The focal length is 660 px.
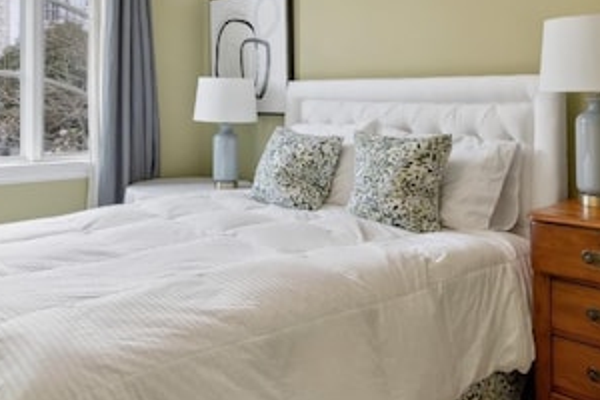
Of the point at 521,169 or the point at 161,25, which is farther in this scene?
the point at 161,25

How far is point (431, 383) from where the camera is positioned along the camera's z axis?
2094mm

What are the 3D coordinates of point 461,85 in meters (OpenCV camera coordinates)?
(0.71, -0.52, 2.97)

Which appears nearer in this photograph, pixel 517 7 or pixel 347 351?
pixel 347 351

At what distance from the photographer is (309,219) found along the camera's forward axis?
9.05 ft

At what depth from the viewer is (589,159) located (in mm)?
2420

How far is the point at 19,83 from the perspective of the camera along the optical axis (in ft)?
12.5

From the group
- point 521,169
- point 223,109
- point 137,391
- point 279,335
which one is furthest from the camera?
point 223,109

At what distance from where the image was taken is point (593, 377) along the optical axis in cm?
226

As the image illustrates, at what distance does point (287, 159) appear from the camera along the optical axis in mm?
3097

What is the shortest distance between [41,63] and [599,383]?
3286mm

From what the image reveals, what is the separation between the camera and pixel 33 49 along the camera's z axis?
3.80 metres

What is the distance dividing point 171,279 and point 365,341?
1.88ft

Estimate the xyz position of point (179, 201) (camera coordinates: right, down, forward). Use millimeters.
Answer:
(-576, 0, 3078)

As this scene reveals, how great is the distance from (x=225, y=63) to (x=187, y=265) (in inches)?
99.0

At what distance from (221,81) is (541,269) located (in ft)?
6.67

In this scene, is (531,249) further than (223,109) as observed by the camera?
No

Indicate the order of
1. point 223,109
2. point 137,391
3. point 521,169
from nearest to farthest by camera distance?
point 137,391, point 521,169, point 223,109

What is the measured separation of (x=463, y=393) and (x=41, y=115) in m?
2.89

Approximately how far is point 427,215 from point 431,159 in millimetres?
222

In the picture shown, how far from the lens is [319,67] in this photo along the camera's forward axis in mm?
3751

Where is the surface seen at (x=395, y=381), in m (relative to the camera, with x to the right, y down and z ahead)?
(0.26, 0.50, 1.99)

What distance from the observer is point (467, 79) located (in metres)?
2.95
